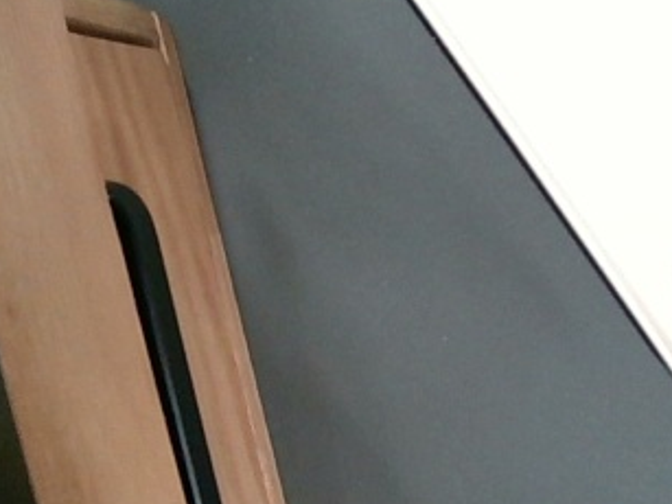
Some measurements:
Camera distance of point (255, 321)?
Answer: 40.0 cm.
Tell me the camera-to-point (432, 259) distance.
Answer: 37.1 cm.
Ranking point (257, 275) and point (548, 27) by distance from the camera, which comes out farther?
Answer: Point (257, 275).
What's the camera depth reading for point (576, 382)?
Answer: 36.1 cm.
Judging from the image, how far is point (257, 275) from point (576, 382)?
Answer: 15.2 cm.
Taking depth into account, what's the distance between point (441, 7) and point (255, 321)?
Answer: 16.5 cm.
